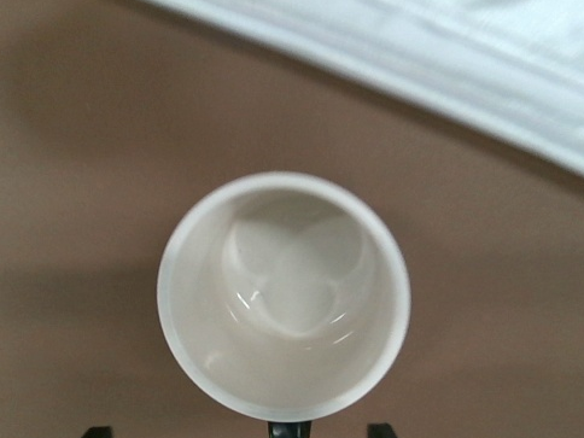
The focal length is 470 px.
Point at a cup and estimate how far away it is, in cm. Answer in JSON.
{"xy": [285, 284], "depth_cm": 23.9}
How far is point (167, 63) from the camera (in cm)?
24.2
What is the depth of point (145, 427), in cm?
27.3
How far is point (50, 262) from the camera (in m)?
0.268
